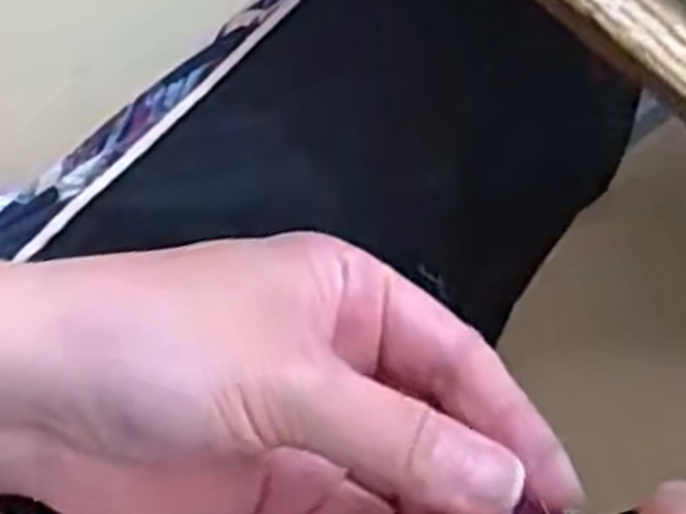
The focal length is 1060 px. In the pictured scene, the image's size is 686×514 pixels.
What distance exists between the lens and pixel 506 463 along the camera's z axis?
236 millimetres

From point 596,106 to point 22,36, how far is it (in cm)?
54.6

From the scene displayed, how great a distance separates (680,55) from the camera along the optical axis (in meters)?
0.308

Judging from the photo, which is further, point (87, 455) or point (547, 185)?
point (547, 185)

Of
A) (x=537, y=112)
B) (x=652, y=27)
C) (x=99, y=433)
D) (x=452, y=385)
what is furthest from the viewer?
(x=537, y=112)

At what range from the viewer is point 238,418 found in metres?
0.220

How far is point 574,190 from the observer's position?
471 millimetres

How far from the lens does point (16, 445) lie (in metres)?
0.231

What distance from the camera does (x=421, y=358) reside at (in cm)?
25.7

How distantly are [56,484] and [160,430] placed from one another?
0.117 ft

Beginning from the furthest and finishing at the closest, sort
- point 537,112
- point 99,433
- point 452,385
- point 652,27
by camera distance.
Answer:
1. point 537,112
2. point 652,27
3. point 452,385
4. point 99,433

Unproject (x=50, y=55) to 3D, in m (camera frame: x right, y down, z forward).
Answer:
(-0.240, -0.166, 0.856)

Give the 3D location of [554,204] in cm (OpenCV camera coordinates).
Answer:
(9.4, -2.3, 47.5)

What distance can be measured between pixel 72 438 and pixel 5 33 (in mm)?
681

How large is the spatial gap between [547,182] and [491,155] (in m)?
0.029

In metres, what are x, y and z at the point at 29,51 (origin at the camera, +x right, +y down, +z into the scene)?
(-0.254, -0.167, 0.847)

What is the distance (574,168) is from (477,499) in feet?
0.845

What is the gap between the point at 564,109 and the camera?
0.449 meters

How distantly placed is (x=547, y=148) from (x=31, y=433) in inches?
11.46

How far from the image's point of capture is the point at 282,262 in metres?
0.253

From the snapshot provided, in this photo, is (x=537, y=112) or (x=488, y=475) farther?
(x=537, y=112)

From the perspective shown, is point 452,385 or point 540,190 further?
point 540,190

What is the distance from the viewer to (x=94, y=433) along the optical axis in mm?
224
